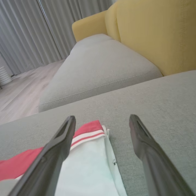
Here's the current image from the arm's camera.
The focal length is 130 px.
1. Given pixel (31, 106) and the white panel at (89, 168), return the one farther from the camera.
I'd go with pixel (31, 106).
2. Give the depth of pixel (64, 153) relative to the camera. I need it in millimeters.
The camera is 79 millimeters from pixel (64, 153).
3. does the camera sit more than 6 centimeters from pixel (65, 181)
Yes.
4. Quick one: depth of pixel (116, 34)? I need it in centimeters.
Roughly 152 centimeters from the viewpoint.
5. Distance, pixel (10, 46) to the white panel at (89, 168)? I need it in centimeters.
Roughly 407 centimeters in a straight line.
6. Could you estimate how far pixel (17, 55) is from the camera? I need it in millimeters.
Close to 3481 millimeters.
